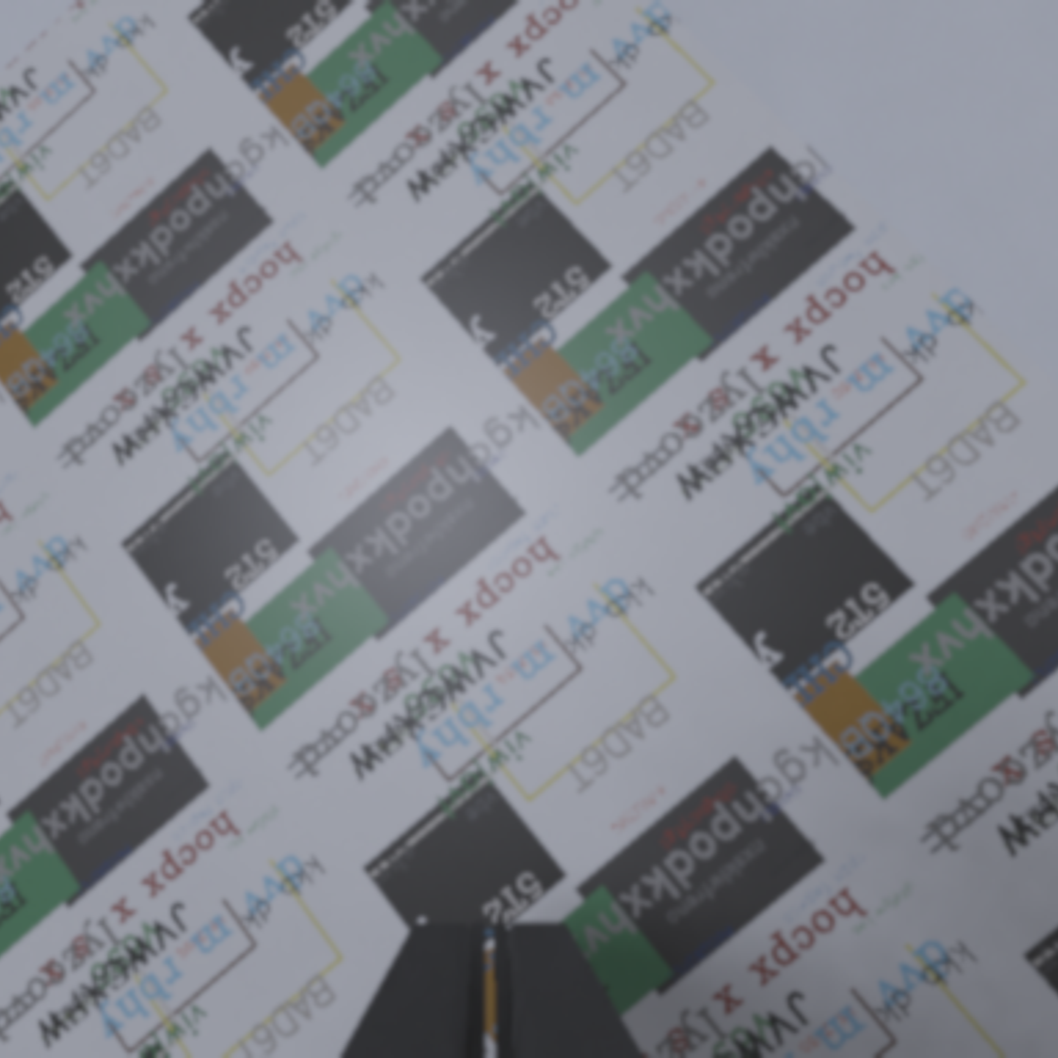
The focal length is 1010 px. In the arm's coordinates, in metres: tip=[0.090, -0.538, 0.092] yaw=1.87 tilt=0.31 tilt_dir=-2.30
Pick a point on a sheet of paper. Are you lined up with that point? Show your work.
Sheet of paper: pixel (447, 563)
Going straight down, the gripper lands at: (529, 883)
Error right in the picture: about -0.012 m
Error up in the picture: about 0.050 m
Picture right, in the arm's axes = (cos(yaw), sin(yaw)) = (cos(1.87), sin(1.87)) = (-0.295, 0.956)
Picture up, in the arm's axes = (-sin(yaw), cos(yaw)) = (-0.956, -0.295)
Move = error right * picture right + error up * picture up = -0.012 * (-0.295, 0.956) + 0.050 * (-0.956, -0.295) = (-0.044, -0.026) m
Goal = tip + move = (0.090, -0.538) + (-0.044, -0.026) = (0.046, -0.564) m
Length of the move = sqrt((-0.044)^2 + (-0.026)^2) = 0.051 m
Lined up (within 0.02 m)? 0.051 >= 0.02, so no
